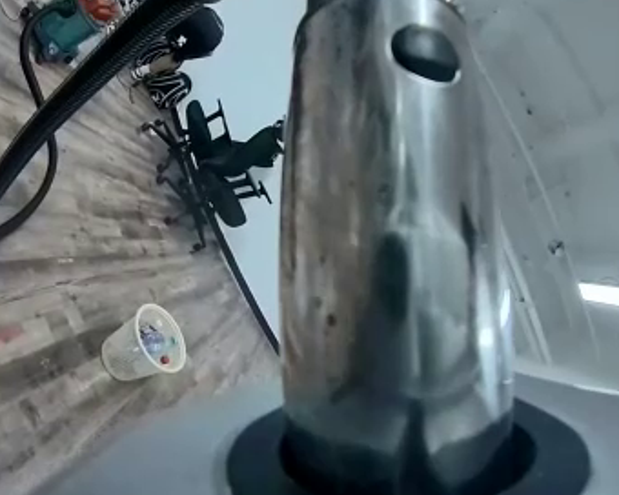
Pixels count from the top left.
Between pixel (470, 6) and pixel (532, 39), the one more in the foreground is pixel (532, 39).
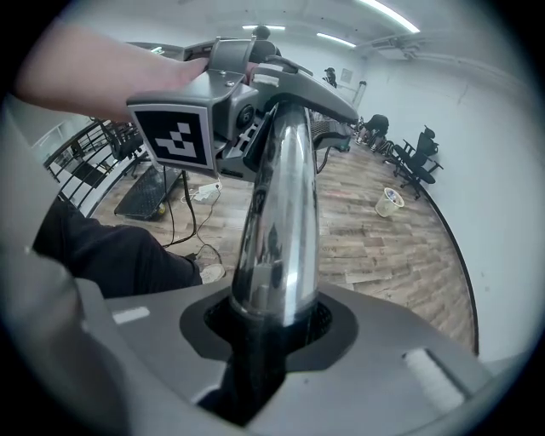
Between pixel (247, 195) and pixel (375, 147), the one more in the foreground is pixel (247, 195).
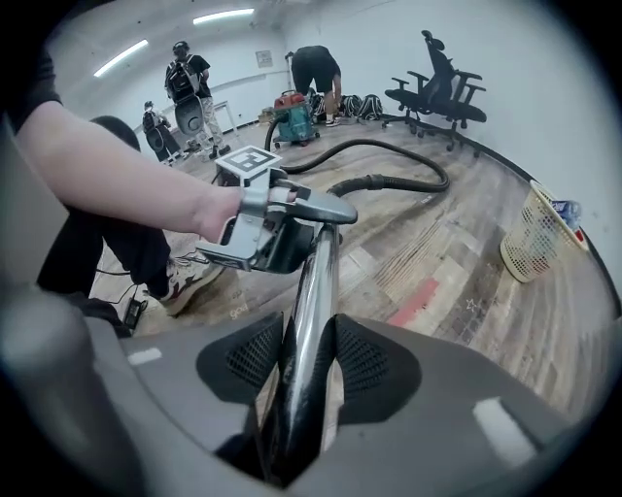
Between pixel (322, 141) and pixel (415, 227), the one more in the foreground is pixel (415, 227).
